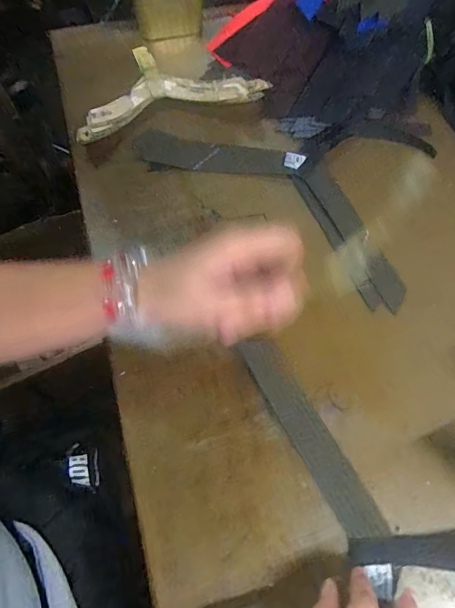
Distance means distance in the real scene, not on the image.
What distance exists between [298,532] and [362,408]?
113 mm

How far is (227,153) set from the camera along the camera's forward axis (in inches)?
19.35

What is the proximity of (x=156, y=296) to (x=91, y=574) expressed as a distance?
257 millimetres

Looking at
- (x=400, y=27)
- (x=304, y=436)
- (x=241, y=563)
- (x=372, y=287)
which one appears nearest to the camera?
(x=241, y=563)

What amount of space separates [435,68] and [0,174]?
0.976 metres

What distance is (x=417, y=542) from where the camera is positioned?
0.336 m

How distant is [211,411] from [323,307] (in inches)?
5.71

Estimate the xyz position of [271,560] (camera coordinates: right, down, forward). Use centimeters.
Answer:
(3.5, 19.3, 33.6)

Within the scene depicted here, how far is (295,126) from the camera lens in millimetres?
514

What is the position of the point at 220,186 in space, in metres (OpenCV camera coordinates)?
(-0.008, -0.142, 0.480)

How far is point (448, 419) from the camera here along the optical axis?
37.4cm

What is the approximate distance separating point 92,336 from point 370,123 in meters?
0.433

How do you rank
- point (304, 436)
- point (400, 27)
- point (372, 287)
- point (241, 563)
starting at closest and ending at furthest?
1. point (241, 563)
2. point (304, 436)
3. point (372, 287)
4. point (400, 27)

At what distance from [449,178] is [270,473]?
40.6 centimetres

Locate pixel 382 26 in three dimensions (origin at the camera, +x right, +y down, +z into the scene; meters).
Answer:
(0.190, -0.338, 0.455)

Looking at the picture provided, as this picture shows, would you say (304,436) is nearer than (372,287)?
Yes

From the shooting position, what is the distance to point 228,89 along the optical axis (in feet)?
1.666

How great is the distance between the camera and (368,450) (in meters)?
0.366

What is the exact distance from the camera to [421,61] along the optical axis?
0.498m

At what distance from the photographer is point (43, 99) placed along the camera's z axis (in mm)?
835

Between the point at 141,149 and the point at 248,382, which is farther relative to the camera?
the point at 141,149

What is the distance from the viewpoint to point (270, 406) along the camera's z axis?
38.0cm

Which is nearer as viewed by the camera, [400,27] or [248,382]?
[248,382]
